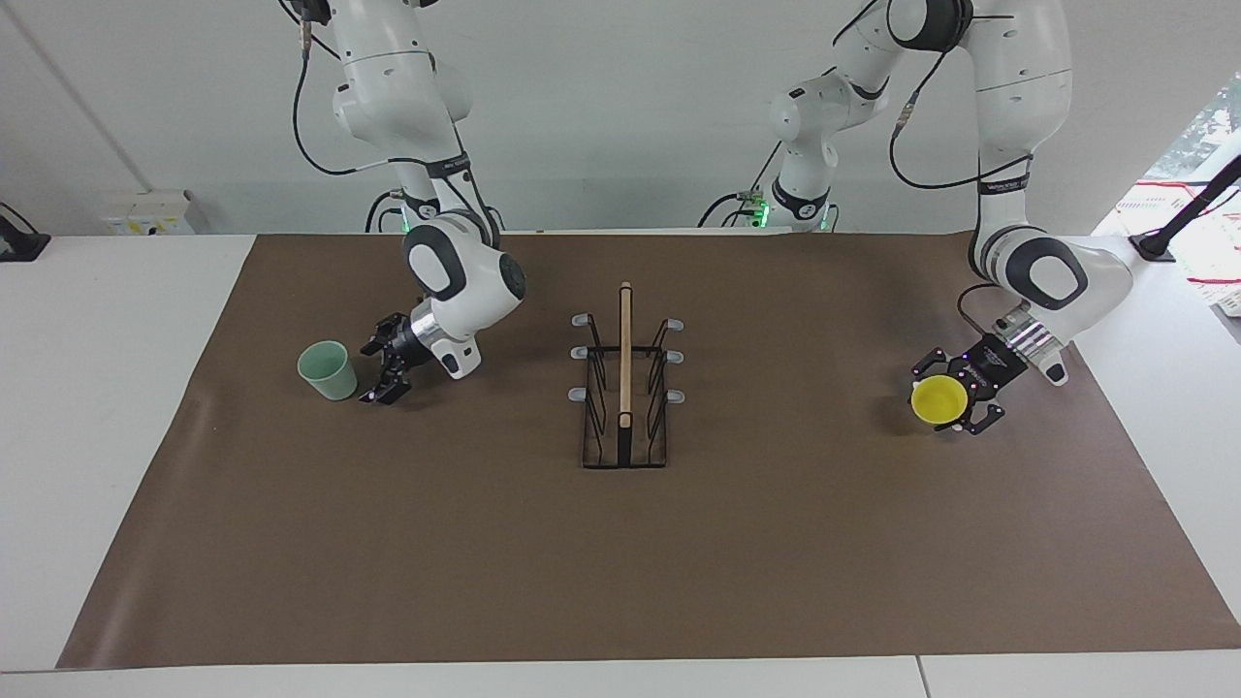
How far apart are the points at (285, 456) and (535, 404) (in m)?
0.400
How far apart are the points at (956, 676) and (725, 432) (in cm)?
44.3
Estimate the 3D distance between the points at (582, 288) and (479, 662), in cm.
66.2
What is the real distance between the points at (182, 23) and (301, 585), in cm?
143.2
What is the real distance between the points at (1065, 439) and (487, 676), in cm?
98.0
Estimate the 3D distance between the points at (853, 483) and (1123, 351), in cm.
62.9
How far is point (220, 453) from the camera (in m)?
0.942
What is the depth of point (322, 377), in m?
0.954
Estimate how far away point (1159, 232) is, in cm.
124.1
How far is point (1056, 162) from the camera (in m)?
1.925
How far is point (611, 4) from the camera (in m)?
1.470
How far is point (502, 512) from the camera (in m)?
0.896
